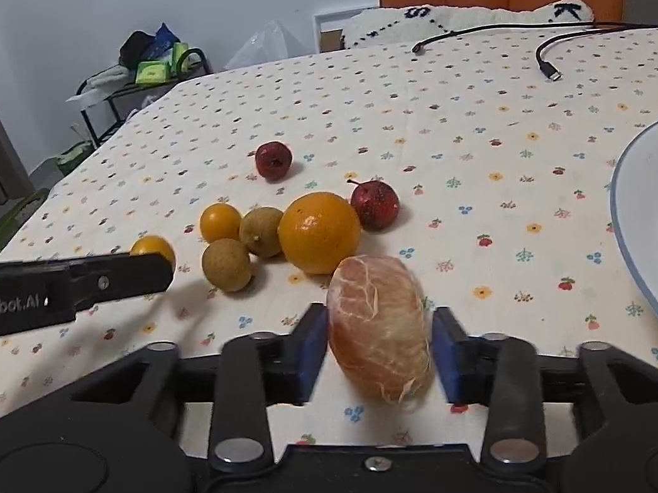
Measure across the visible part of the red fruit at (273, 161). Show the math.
Physical size ≈ 2.7 cm
Edge pixels: (273, 141), (273, 182)
Apparent size = 182 − 141 = 41 px
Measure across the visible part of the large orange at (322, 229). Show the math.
Physical size ≈ 3.8 cm
Edge pixels: (288, 259), (350, 205)
Apparent size = √((350 − 288)² + (259 − 205)²) = 82 px
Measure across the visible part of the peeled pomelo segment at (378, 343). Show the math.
Physical size ≈ 4.7 cm
Edge pixels: (372, 255), (383, 399)
Apparent size = √((383 − 372)² + (399 − 255)²) = 144 px
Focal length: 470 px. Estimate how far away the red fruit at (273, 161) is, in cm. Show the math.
Depth = focal length × physical size ÷ apparent size = 470 × 2.7 ÷ 41 = 31.0 cm
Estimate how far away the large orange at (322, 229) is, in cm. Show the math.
Depth = focal length × physical size ÷ apparent size = 470 × 3.8 ÷ 82 = 21.8 cm
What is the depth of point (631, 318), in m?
0.167
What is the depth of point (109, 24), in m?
1.797
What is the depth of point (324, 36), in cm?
165.8
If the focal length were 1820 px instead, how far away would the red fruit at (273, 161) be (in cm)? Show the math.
Depth = focal length × physical size ÷ apparent size = 1820 × 2.7 ÷ 41 = 119.9 cm
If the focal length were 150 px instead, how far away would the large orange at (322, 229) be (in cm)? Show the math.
Depth = focal length × physical size ÷ apparent size = 150 × 3.8 ÷ 82 = 7.0 cm
